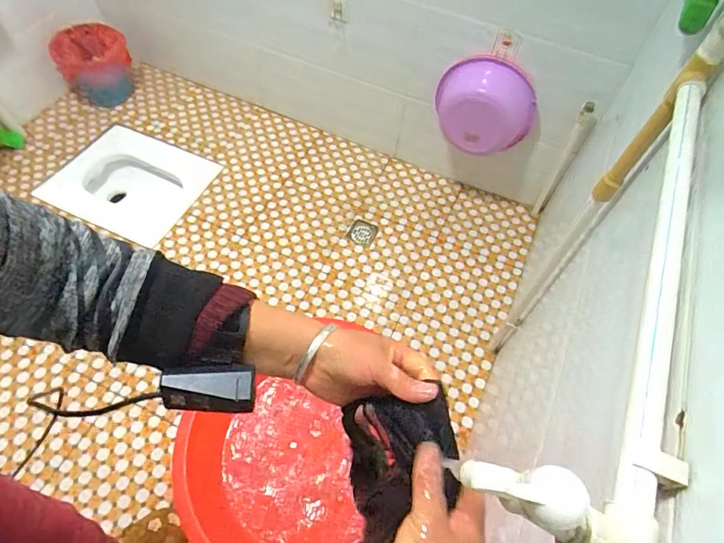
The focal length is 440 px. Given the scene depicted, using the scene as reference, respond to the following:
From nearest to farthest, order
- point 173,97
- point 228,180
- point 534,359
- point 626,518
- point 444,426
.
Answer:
point 626,518 < point 444,426 < point 534,359 < point 228,180 < point 173,97

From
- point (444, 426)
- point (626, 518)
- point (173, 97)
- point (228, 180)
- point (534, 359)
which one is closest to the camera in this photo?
point (626, 518)

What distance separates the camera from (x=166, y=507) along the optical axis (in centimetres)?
103.6

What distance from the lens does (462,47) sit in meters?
1.260

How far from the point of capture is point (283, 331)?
0.375 metres

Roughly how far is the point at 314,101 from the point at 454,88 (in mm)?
598

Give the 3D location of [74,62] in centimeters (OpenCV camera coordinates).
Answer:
(-109.4, -79.4, 168.2)

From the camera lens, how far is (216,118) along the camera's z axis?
5.801ft

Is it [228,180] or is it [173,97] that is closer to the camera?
[228,180]

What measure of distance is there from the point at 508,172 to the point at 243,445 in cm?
119.7

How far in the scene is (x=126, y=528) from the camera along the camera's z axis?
3.252 feet

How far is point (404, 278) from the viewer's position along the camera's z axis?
4.692 feet

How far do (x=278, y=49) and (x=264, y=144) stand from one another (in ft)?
1.104

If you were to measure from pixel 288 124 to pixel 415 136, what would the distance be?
0.547m

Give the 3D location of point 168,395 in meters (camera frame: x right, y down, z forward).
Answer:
(-0.146, 0.093, 0.333)

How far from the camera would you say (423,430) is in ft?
1.199

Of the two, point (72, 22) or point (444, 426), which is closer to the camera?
point (444, 426)

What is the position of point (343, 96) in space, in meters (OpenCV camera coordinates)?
(-0.065, -0.623, 1.575)

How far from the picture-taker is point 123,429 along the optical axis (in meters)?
1.137

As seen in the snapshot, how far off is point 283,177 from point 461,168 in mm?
649

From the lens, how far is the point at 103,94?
1754 millimetres

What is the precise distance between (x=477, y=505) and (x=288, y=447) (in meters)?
0.877

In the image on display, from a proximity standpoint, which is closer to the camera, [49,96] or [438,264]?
[438,264]
